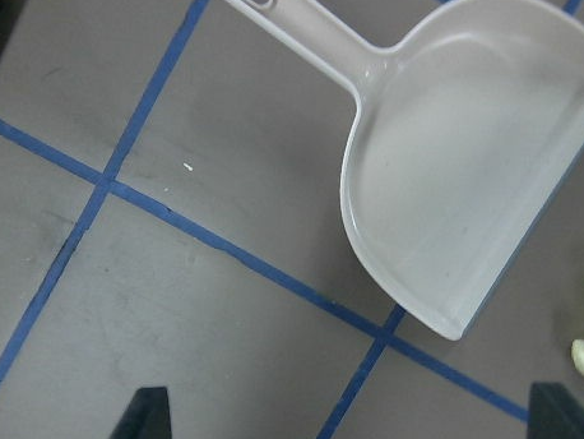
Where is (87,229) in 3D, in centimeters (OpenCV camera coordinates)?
(-15.1, 0.7, 44.4)

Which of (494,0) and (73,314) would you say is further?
(73,314)

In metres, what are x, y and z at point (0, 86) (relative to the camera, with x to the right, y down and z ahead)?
(-0.209, -0.096, 0.437)

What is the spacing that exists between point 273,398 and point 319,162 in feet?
0.60

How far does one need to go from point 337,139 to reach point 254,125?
0.06 meters

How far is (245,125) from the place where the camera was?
44.4 centimetres

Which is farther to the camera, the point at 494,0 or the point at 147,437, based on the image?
the point at 494,0

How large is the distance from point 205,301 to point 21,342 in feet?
0.46

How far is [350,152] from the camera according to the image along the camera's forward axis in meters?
0.41

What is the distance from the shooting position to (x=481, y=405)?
46.0 cm

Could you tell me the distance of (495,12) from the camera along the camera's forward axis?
42.7 centimetres

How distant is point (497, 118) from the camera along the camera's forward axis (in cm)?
44.7

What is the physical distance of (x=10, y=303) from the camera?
445 mm

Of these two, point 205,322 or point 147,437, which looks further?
point 205,322

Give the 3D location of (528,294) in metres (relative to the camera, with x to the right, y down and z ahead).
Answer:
(0.184, 0.058, 0.457)

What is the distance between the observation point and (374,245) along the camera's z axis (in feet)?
1.46

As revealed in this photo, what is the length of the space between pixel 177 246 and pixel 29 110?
0.14 m

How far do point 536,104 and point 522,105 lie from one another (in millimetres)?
11

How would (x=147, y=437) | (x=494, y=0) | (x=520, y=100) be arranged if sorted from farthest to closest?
(x=520, y=100)
(x=494, y=0)
(x=147, y=437)

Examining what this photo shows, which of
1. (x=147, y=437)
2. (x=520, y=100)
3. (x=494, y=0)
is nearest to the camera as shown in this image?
(x=147, y=437)

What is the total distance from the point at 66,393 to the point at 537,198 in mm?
387

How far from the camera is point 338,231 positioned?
17.72 inches

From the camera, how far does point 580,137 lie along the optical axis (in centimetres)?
44.9
